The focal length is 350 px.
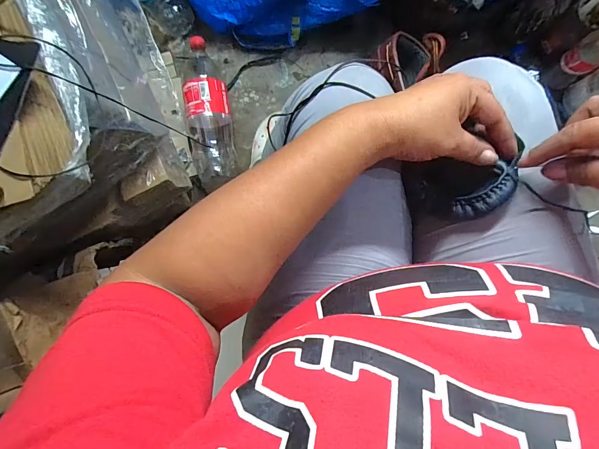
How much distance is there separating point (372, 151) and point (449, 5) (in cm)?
62.2

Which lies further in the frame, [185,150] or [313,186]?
[185,150]

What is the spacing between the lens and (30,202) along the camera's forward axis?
0.352 m

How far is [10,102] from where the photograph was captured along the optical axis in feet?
1.090

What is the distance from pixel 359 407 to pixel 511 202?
255mm

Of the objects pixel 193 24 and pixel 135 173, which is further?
pixel 193 24

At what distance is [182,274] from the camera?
8.48 inches

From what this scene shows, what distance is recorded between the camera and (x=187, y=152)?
787 millimetres

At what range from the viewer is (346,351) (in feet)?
0.501

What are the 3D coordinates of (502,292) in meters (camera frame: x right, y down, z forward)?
(0.123, 0.041, 0.211)

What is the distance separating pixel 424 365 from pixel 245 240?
0.128 meters

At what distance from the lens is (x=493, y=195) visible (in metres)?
0.296

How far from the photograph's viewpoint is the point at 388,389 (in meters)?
0.136

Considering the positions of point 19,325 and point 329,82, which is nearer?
point 329,82

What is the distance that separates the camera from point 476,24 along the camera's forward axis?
2.331 ft

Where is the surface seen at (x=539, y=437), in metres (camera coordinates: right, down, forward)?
(0.087, 0.077, 0.126)

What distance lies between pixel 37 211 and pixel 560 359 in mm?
441

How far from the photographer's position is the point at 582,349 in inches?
5.79

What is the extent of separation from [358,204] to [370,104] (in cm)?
10.1

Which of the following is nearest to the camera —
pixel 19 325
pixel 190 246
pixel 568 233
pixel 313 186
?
pixel 190 246

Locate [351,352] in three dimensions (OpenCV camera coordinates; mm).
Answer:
(22, 56, 151)

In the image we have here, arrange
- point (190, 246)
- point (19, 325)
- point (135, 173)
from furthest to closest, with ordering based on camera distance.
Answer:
point (135, 173) → point (19, 325) → point (190, 246)

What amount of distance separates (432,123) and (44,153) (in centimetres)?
36.4
